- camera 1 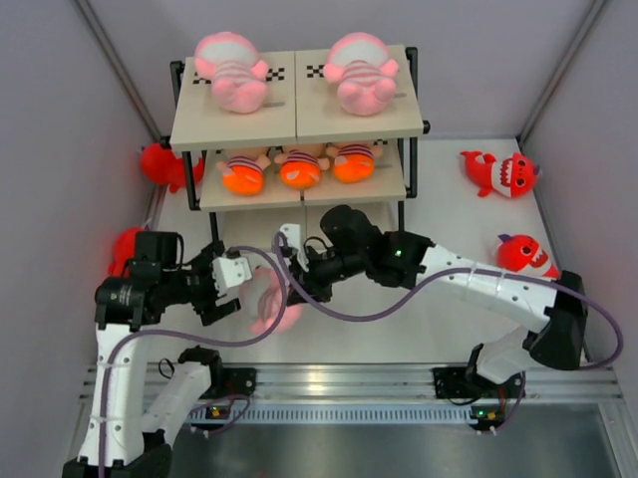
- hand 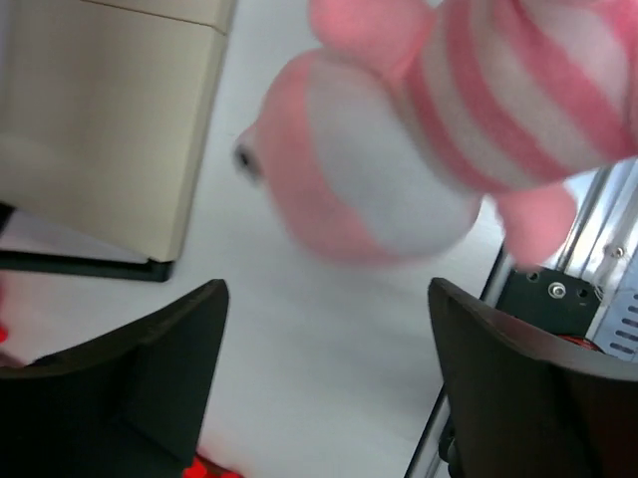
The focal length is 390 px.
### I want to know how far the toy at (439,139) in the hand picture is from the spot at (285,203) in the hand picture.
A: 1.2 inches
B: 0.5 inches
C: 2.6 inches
C

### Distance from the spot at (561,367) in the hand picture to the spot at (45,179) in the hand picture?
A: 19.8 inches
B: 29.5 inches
A

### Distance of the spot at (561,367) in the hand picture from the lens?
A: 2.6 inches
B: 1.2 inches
A

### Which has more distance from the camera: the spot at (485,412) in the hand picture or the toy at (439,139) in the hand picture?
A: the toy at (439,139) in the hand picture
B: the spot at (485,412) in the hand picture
A

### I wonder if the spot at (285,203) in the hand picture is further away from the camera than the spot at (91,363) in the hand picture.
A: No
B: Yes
B

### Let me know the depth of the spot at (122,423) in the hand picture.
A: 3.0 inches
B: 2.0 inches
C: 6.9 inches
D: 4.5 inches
A

